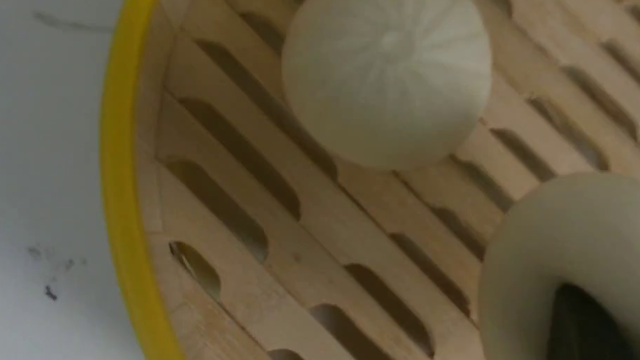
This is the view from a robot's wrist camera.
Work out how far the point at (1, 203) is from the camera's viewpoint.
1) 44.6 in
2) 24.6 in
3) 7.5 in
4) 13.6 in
3
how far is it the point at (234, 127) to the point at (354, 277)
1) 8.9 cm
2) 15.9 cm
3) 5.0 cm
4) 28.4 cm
3
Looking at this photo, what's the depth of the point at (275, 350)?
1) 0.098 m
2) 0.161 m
2
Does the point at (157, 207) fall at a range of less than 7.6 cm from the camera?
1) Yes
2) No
2
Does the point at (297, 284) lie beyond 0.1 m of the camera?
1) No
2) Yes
2
